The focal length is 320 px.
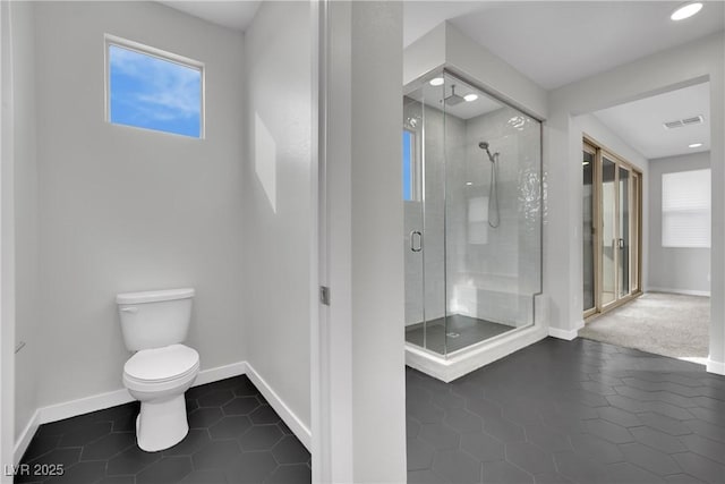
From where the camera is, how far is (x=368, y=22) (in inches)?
44.2

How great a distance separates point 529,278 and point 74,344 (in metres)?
3.93

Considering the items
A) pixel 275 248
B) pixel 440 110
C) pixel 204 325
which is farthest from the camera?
pixel 440 110

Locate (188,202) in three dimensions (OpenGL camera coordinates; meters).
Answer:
(-1.25, 0.29, -2.28)

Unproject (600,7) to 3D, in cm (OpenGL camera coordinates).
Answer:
(167, 164, -221)

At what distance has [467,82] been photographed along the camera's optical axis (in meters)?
2.74

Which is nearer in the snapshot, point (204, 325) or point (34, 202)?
point (34, 202)

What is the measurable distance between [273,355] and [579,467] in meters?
1.71

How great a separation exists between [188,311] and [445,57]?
8.60ft

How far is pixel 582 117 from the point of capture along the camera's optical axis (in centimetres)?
363

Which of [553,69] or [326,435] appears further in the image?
[553,69]

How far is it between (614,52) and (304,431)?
3.78m

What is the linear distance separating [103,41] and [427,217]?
2.64 metres

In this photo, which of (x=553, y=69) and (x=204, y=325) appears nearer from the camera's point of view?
(x=204, y=325)

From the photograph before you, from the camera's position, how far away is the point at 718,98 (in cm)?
245

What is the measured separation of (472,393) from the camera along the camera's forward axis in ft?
7.11

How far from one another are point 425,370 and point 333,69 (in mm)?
2258

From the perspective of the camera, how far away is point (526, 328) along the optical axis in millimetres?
3287

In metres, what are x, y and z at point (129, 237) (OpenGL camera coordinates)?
(-1.53, 0.03, -2.08)

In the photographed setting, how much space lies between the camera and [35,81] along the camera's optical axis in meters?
1.80

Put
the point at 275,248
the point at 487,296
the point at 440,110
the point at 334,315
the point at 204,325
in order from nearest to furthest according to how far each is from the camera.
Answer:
the point at 334,315
the point at 275,248
the point at 204,325
the point at 440,110
the point at 487,296

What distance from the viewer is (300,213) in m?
1.67

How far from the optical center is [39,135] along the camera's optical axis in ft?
5.94
